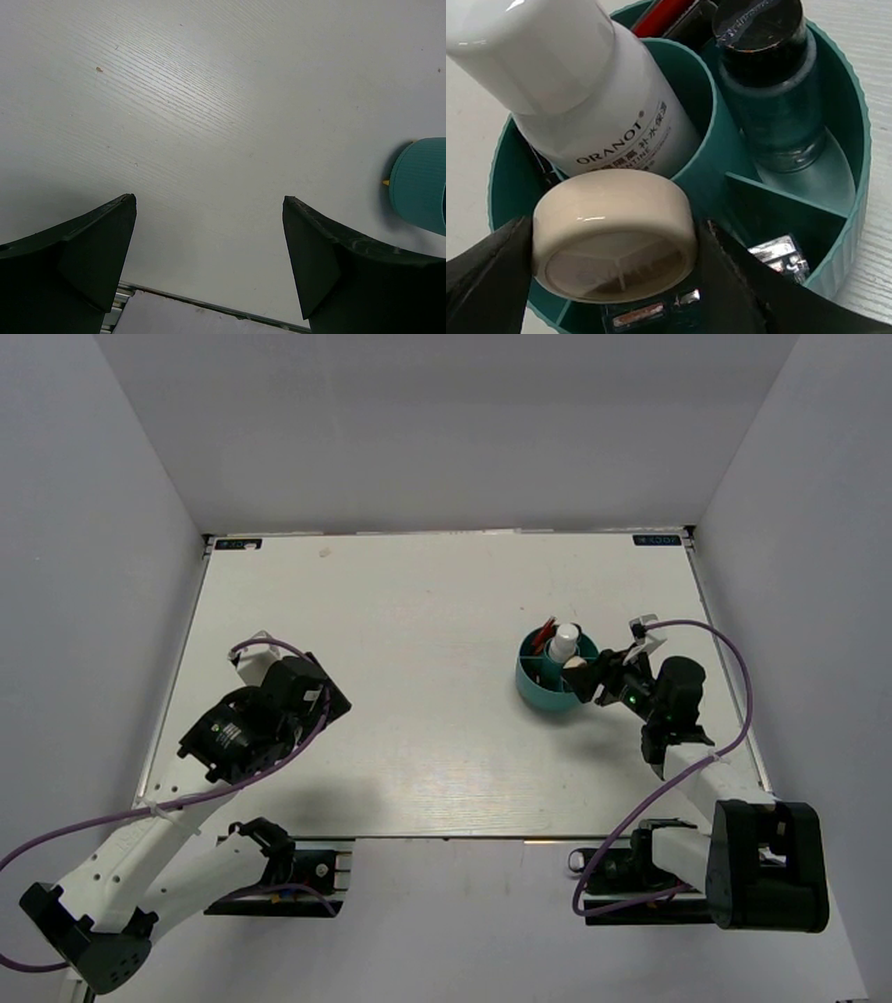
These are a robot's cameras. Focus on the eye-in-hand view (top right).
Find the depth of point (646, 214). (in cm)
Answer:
Maybe 12.6 cm.
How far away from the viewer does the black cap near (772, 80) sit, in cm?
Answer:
About 16.2 cm.
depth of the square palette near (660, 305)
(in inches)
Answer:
Somewhere near 6.7 in.
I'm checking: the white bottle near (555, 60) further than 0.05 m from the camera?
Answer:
Yep
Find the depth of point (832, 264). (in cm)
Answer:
Close to 14.9 cm.
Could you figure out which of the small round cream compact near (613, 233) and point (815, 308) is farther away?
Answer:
The small round cream compact near (613, 233) lies farther out.
